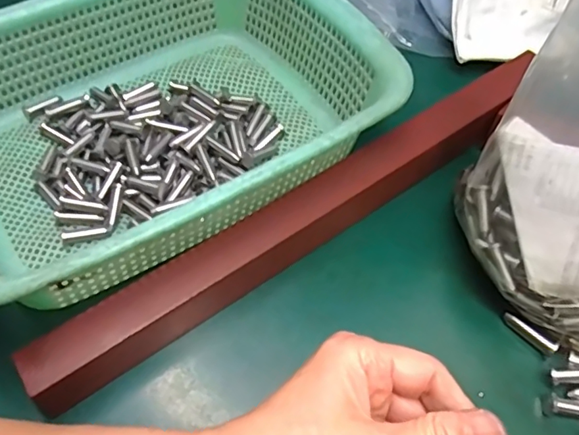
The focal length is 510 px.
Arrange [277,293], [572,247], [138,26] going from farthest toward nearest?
[138,26] > [277,293] > [572,247]

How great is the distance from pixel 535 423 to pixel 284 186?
0.609 ft

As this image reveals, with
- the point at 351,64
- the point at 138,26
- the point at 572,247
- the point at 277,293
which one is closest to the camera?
the point at 572,247

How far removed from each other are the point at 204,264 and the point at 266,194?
0.200ft

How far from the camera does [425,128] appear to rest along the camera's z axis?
0.347 m

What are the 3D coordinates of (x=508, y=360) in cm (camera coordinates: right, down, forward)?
(12.3, 8.1, 30.7)

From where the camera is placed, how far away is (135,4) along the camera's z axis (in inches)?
14.86

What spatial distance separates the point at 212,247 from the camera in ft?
0.946

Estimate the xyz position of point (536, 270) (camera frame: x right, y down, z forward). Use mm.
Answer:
(127, 27, 281)

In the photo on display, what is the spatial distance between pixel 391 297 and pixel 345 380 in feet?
0.429

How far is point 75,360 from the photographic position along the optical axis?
24.7cm

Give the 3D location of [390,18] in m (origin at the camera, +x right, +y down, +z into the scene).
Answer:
(0.080, -0.159, 0.413)

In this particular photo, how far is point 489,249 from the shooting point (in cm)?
29.7

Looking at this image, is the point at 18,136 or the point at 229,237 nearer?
the point at 229,237

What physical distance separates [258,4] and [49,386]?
312 millimetres

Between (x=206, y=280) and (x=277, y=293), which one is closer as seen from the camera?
(x=206, y=280)

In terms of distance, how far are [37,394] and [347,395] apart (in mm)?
146

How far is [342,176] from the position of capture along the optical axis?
32.5 cm

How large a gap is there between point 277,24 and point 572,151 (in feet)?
0.760

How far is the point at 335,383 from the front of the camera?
206mm

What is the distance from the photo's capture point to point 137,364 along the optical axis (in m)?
0.285

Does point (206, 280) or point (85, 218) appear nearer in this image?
point (206, 280)

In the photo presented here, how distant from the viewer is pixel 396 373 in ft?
0.710
